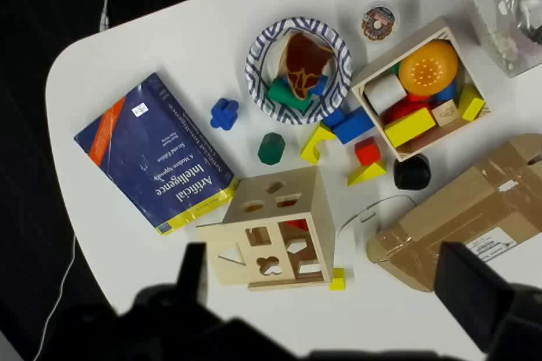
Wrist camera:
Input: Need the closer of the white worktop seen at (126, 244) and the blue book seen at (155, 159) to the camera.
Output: the blue book
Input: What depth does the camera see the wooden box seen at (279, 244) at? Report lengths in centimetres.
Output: 65.9 centimetres
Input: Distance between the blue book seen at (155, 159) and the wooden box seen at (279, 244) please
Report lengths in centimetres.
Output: 25.5 centimetres
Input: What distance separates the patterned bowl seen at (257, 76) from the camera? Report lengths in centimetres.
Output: 63.7 centimetres
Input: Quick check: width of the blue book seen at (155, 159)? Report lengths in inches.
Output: 9.3 inches
